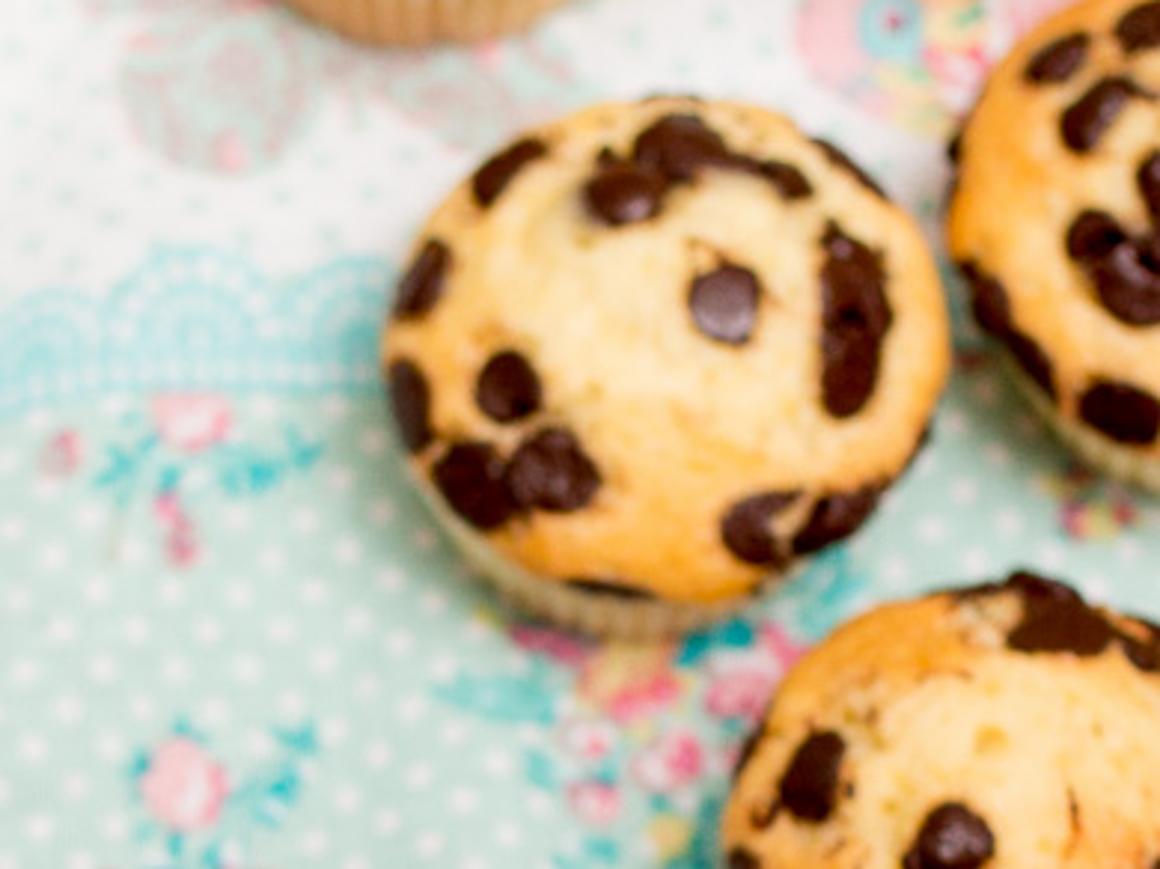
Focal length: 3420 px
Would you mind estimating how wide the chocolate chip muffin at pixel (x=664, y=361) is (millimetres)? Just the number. 63
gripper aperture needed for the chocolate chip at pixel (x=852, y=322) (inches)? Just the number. 0.3
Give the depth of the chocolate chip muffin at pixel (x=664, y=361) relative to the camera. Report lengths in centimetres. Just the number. 42.6
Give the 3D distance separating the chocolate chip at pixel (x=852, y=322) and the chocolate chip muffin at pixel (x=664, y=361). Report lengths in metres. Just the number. 0.025
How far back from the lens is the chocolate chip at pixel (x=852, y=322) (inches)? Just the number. 17.0
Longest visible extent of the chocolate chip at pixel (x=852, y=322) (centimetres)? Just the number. 2.2
